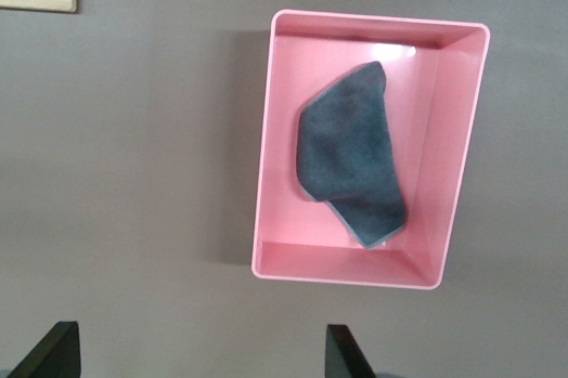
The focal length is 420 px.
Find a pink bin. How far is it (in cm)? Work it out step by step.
Position in the image: (433, 60)
Edges: (262, 142), (464, 158)
Span in the image = sqrt((464 - 262)^2 + (158 - 142)^2) = 203 px
Real span: about 25.6 cm
Depth = focal length * real span / span in the image = 420 * 25.6 / 203 = 53.0 cm
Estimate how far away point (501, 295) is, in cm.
63.4
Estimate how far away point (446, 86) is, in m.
0.54
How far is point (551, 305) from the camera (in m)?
0.64
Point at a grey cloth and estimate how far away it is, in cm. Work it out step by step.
Position in the image: (346, 171)
Edges: (335, 84), (359, 240)
Span in the image = sqrt((359 - 335)^2 + (240 - 84)^2) = 158 px
Real span: about 22.9 cm
Depth = focal length * real span / span in the image = 420 * 22.9 / 158 = 60.9 cm
